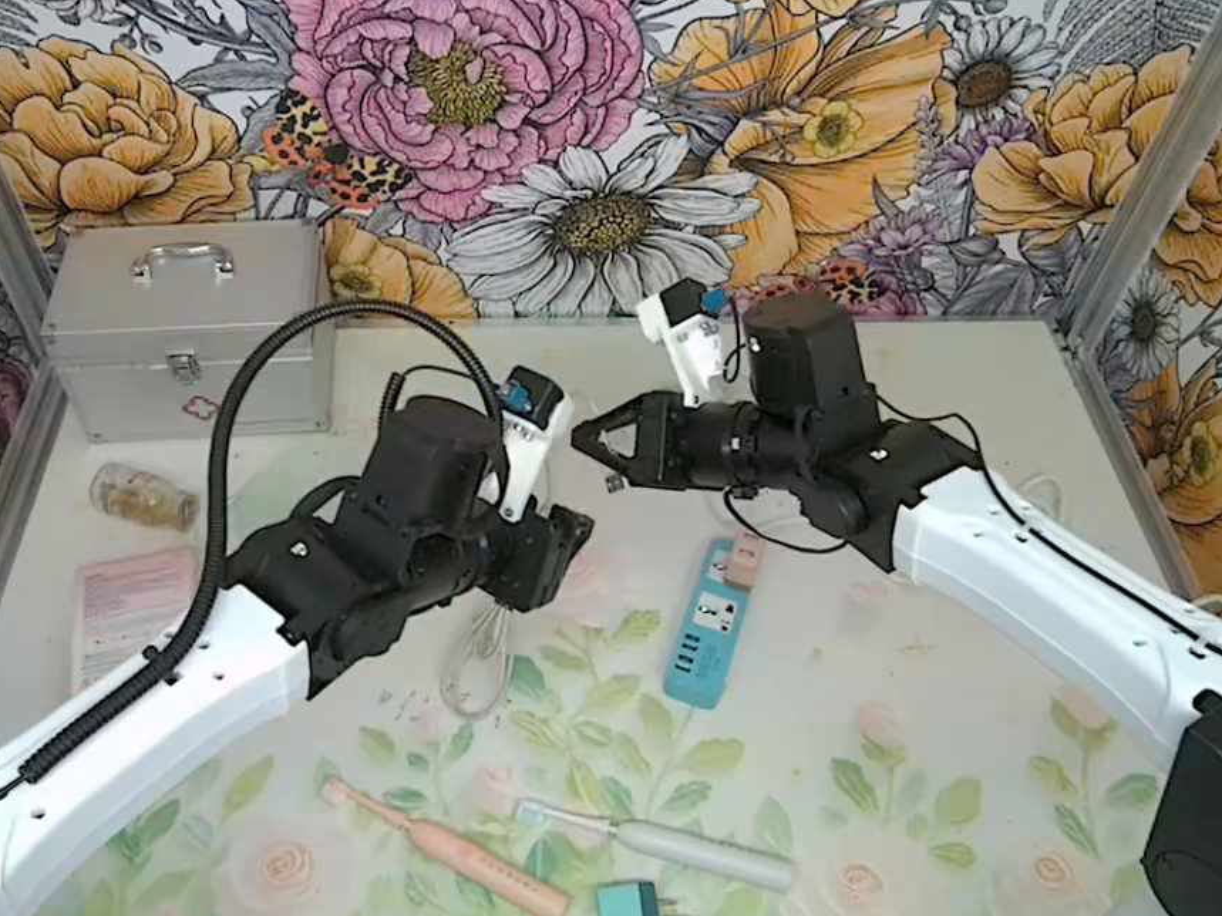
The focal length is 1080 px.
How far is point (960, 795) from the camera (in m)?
0.897
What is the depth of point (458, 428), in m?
0.597
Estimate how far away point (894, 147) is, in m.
1.091
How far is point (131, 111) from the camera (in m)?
1.059
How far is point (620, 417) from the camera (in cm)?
77.5
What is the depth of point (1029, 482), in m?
1.092
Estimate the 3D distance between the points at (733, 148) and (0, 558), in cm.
84.0
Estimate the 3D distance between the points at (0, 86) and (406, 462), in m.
0.725
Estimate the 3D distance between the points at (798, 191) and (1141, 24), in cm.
33.8
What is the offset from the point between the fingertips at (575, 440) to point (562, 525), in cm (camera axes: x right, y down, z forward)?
-1.3, 5.4, -11.1
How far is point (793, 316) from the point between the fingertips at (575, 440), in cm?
21.3
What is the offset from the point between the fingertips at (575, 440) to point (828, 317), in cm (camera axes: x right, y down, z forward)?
14.3, -7.5, -17.0
